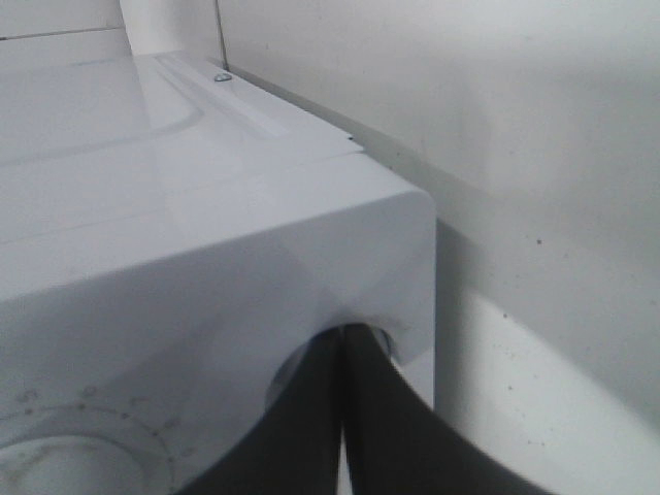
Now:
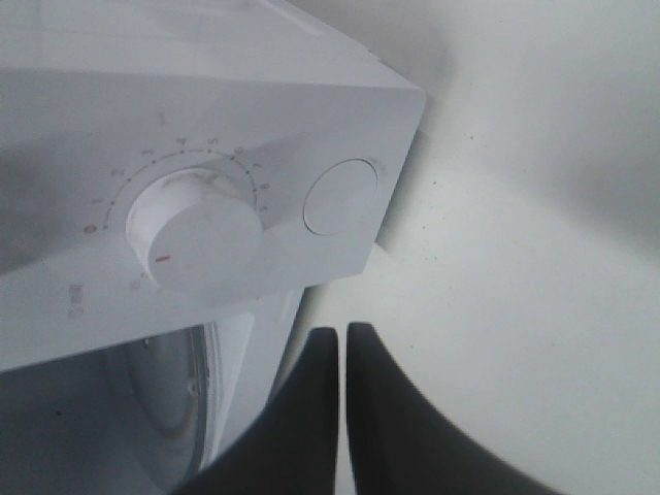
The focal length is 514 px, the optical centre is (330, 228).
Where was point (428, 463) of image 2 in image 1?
on the gripper
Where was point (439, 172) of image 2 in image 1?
[507, 299]
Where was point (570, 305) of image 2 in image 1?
out of view
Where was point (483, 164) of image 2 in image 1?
[570, 285]
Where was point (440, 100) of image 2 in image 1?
[477, 185]
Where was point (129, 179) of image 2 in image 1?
out of view
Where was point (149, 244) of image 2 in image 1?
out of view
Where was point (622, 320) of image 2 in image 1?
out of view
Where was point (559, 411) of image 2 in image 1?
out of view
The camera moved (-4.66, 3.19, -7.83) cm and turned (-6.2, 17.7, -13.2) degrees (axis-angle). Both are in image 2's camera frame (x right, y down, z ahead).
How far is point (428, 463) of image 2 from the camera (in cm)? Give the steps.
Same point in image 1: it moves with the camera, so can't triangulate
Estimated depth ≈ 6.7 cm
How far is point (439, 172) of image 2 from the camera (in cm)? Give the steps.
Same point in image 1: (507, 299)
Lens distortion: small
With the camera's turn undone = (507, 299) rotated by (6.2, -17.7, 13.2) degrees = (329, 259)
Shift in x = 329 - 439 = -110 px
Pixels from centre = 329 - 330 = -1 px
Depth = (focal length * move right - pixels from centre * move ahead) / shift = (514 * (-4.66) - (-1) * (-7.83)) / (-110) = (-2395.24 - 7.83) / (-110) = -2403.07 / (-110) = 21.8 cm
